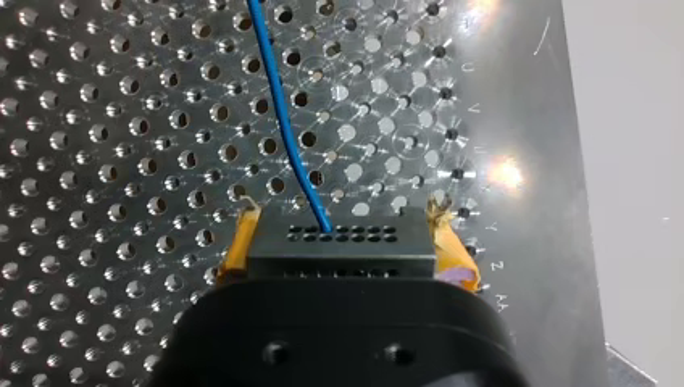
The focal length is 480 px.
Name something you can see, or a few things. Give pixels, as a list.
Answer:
- black connector [379, 245]
- blue cable [283, 121]

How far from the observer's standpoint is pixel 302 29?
0.793 ft

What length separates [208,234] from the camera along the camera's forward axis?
25.8cm

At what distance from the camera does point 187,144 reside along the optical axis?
0.25m

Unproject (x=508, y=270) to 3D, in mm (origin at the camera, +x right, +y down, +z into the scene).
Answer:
(89, 34, 262)

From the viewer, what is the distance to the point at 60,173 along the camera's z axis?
0.25m

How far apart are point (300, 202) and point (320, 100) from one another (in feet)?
0.17

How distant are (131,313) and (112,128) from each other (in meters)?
0.10

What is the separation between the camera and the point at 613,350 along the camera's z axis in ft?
0.89

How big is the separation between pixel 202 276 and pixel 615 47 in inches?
9.71

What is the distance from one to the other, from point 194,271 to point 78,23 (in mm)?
135

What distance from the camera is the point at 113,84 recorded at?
24.2 cm

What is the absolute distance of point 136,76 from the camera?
24.2 centimetres

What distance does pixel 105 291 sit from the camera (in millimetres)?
255

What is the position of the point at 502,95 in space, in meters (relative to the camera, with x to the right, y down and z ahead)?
(0.081, -0.057, 0.250)
